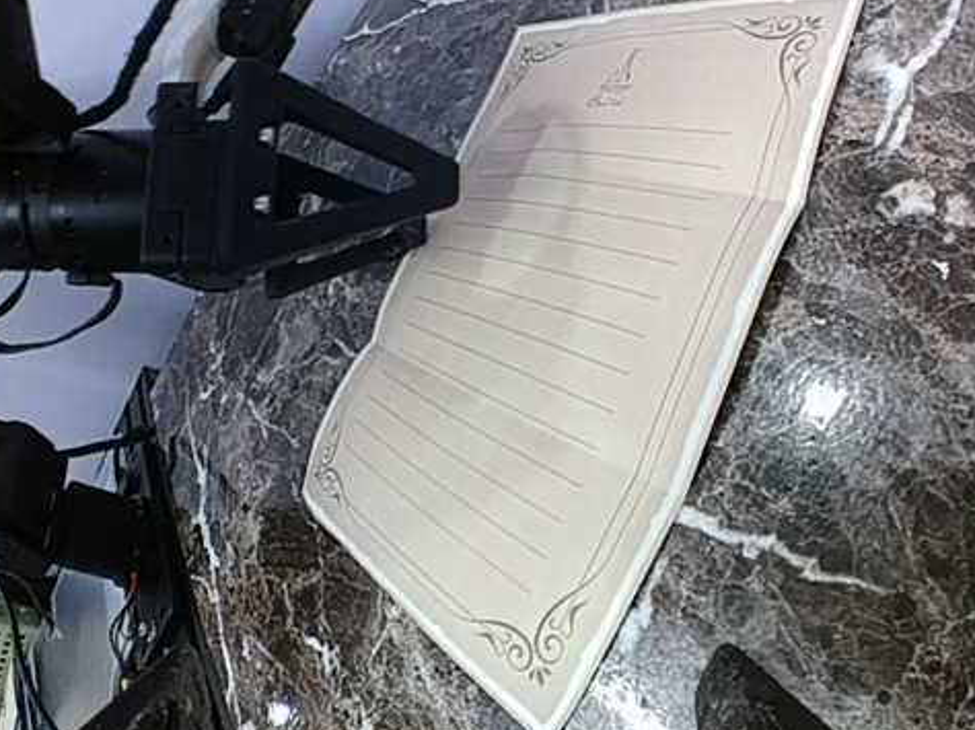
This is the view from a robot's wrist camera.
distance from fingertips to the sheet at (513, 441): 14.2cm.
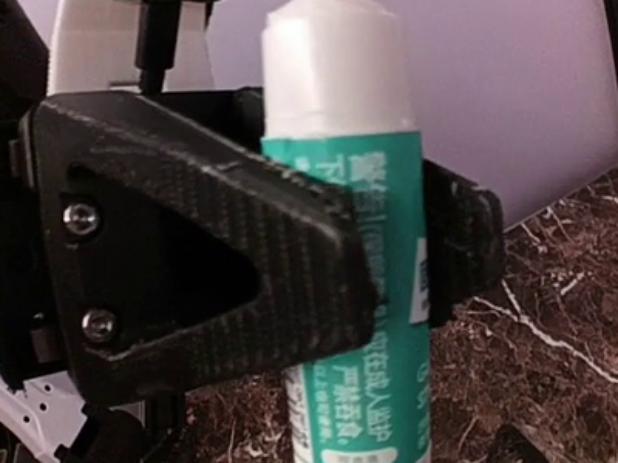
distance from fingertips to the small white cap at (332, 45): 7.5cm.
